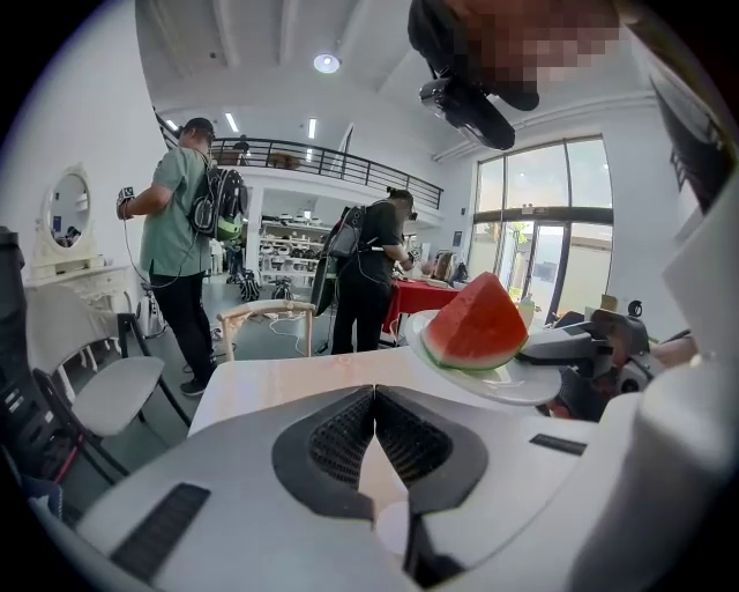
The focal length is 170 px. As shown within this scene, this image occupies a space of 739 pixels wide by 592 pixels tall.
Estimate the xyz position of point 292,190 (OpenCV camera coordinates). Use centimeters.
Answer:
(-186.3, -255.7, 352.3)

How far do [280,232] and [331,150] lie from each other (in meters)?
2.555

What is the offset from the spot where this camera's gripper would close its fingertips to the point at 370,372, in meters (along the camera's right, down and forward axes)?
(-0.013, 0.116, 0.276)

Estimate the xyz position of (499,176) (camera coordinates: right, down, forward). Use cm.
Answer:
(344.5, -334.1, 356.8)

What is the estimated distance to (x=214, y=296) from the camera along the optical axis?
2.573 metres

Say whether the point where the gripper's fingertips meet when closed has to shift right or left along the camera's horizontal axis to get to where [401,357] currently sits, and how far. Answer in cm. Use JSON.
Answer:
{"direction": "right", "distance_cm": 7.1}

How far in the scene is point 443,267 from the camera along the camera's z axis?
4633 millimetres

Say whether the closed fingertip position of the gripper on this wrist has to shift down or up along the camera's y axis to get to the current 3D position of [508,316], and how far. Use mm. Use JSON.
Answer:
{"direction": "up", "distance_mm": 41}

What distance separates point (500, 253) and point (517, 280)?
800mm

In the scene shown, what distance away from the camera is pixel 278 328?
1.900 m

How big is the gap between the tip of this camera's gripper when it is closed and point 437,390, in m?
0.313

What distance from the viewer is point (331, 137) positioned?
15.257 feet

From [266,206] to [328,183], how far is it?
7.207 ft

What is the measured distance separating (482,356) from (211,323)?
2.573 m

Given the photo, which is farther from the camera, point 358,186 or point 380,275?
point 358,186

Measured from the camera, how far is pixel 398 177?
453.5 centimetres

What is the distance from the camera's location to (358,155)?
4.117 m

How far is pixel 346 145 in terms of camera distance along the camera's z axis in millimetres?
4044

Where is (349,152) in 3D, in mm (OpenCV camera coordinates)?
(-640, -4093, 4021)

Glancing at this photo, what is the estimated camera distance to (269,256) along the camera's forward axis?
3.834 metres

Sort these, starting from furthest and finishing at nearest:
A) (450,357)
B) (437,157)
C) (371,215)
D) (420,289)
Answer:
(437,157), (420,289), (371,215), (450,357)

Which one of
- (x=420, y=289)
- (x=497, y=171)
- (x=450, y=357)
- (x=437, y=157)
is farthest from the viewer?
(x=437, y=157)

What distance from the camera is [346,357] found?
0.429 meters

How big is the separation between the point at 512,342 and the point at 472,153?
6430 millimetres

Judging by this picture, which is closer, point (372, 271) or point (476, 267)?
point (372, 271)

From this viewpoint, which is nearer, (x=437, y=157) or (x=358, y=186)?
(x=358, y=186)

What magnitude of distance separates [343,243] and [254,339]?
1.381 meters
